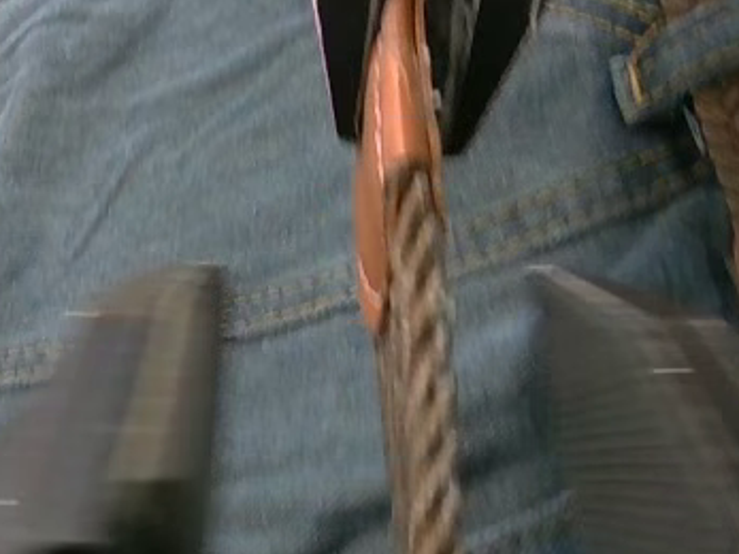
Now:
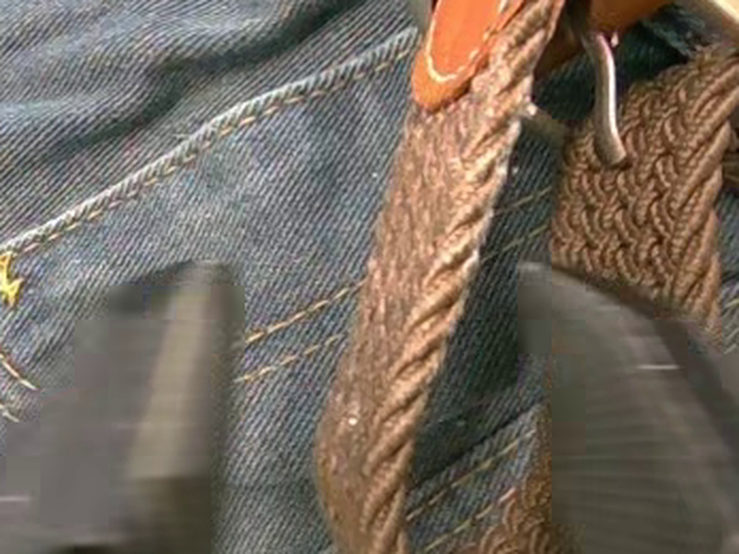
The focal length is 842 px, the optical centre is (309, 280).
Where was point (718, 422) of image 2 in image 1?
on the gripper
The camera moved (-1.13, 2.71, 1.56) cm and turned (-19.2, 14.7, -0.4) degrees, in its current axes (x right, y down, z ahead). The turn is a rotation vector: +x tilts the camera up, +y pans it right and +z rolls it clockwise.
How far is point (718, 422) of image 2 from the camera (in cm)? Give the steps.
Match in image 1: it moves with the camera, so can't triangulate
Depth ≈ 6.4 cm
